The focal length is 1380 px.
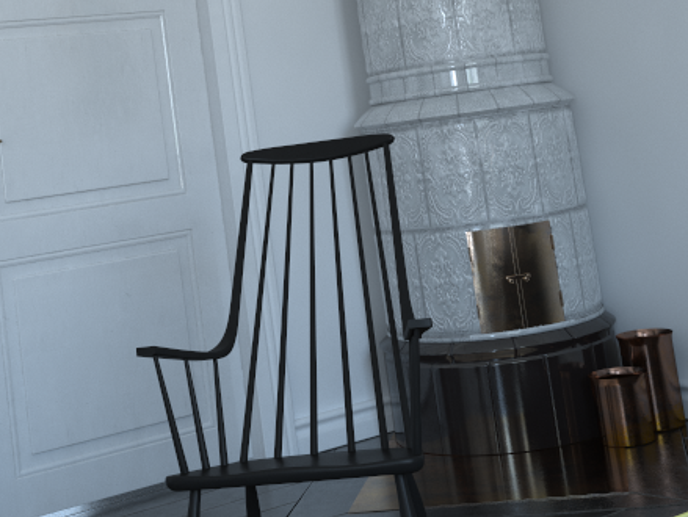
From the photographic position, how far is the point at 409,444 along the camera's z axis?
10.2ft

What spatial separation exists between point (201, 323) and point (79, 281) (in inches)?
17.8

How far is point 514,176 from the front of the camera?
14.3ft

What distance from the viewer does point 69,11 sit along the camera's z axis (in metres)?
4.28

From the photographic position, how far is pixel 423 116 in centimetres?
434

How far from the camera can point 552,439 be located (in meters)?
4.40

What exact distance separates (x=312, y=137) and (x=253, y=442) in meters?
1.01

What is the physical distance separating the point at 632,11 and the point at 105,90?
1703mm

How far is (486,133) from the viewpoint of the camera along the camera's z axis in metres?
4.33

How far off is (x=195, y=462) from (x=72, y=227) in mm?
843

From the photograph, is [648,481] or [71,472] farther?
[71,472]

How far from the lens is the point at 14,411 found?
4.21 meters

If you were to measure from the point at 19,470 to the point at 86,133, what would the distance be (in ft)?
3.31

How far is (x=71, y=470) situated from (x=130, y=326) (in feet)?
1.49

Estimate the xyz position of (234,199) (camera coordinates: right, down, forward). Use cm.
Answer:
(-36, -19, 453)

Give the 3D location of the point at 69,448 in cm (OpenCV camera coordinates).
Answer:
(-83, 56, 432)

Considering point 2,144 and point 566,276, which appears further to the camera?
point 566,276

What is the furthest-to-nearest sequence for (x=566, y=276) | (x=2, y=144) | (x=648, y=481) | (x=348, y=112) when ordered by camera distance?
(x=348, y=112)
(x=566, y=276)
(x=2, y=144)
(x=648, y=481)

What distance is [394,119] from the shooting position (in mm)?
4398

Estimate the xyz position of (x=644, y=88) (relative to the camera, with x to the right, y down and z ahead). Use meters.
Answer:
(0.96, -0.54, 4.44)

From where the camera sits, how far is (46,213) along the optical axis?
4.25 meters

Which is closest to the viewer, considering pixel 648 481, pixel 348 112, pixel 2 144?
pixel 648 481
